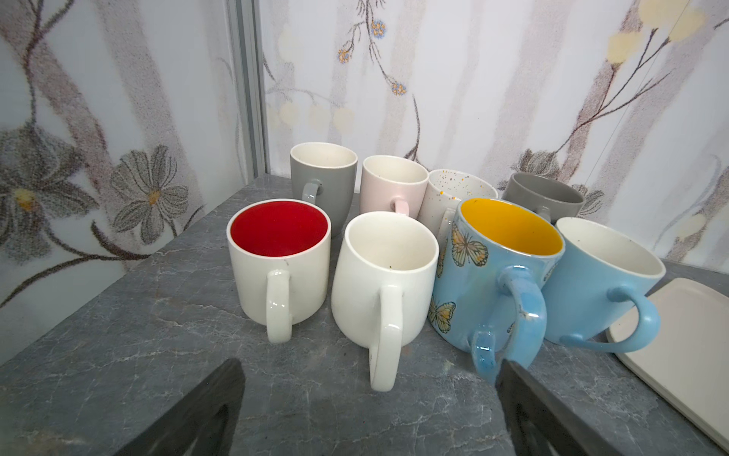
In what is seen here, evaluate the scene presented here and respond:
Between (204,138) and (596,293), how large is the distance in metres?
0.489

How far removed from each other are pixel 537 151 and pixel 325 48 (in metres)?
0.379

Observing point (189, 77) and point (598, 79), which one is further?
point (598, 79)

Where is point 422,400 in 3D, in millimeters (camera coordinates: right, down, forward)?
(40, 125, 194)

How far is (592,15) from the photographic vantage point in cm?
33.6

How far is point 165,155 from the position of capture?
31.6 centimetres

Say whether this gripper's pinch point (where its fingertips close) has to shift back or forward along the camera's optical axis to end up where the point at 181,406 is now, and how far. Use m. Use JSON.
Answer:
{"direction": "back", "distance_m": 0.025}

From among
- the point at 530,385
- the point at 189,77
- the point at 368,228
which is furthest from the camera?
the point at 189,77

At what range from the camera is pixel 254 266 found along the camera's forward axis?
7.32 inches

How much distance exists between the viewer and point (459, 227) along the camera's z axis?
0.202 m

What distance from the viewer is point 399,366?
0.214 m

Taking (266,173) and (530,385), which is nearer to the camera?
(530,385)

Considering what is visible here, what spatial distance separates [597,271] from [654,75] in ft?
1.121

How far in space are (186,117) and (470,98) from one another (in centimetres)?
41.4

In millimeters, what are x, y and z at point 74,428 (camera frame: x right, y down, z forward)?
(-178, 114, 153)

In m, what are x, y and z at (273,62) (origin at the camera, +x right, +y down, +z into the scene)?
(-0.160, -0.253, 0.423)

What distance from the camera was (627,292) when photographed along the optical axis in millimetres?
195

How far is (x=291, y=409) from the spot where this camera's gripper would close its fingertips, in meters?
0.120

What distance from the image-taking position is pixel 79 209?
238 mm

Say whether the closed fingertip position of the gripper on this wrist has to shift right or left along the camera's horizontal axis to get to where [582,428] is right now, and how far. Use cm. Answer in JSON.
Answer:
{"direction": "right", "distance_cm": 5.3}

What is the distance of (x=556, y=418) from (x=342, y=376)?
6.45 inches

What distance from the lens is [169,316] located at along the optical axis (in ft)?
0.716

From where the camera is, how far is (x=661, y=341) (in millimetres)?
272

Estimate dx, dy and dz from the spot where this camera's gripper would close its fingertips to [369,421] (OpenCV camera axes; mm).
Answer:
(0, 78, 83)

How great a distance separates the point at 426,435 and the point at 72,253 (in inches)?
13.41

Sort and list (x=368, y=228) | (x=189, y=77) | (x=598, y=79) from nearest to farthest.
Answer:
(x=368, y=228) → (x=189, y=77) → (x=598, y=79)

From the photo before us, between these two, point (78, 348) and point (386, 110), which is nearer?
point (78, 348)
